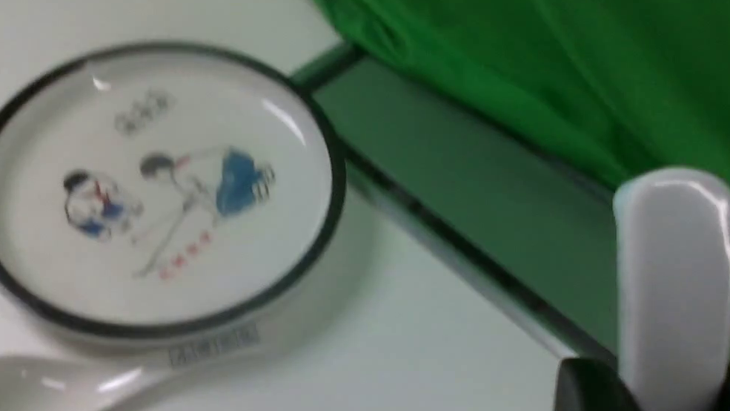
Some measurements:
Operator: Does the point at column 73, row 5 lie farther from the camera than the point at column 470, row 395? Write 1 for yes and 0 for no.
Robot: 1
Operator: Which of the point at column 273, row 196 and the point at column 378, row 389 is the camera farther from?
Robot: The point at column 273, row 196.
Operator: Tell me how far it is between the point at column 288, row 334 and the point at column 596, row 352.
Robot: 15.6 centimeters.
